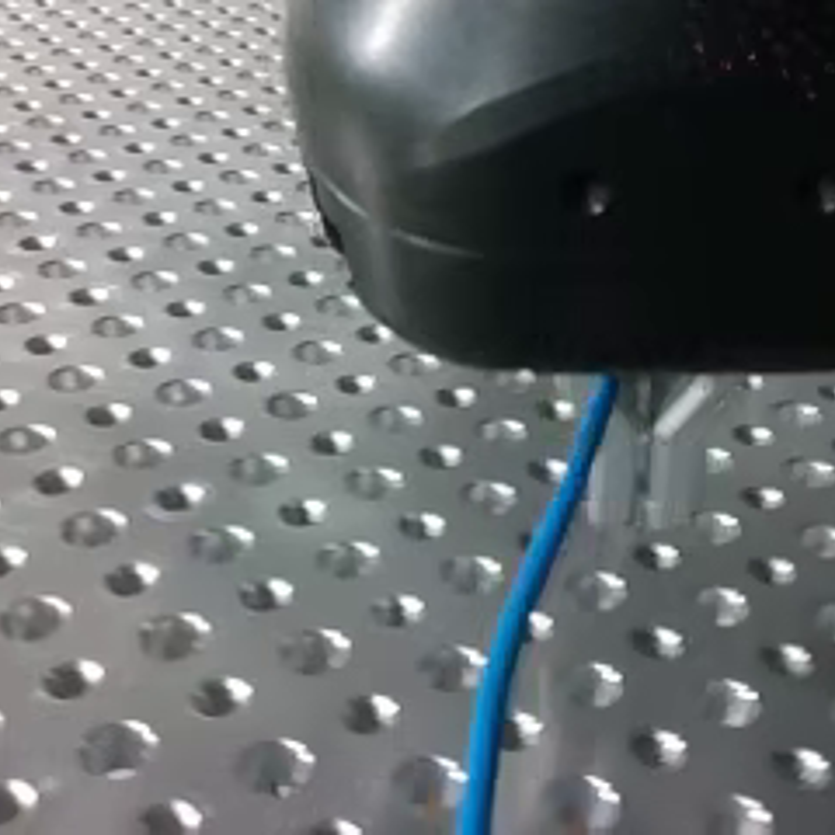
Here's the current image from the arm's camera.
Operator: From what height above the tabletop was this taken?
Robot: Roughly 11.7 centimeters
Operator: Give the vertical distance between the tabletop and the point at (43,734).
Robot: Roughly 0.0 centimeters
